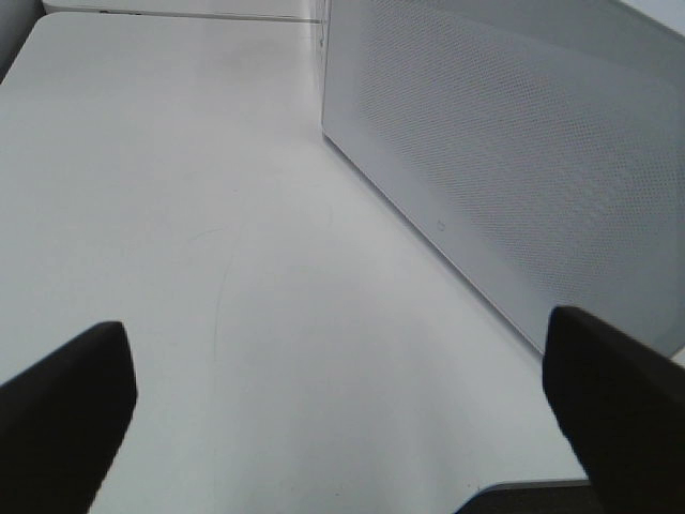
distance from camera to the spot at <461, 365> in millimeters?
389

In the actual world, the spot at <461, 365> is how far from the spot at <457, 416> in millimeters?
38

Let me know the depth of the spot at <172, 19>. Report lengths in millimeters.
676

Estimate how far from the lens the spot at <457, 416> is. Report lengths in millimeters.
364

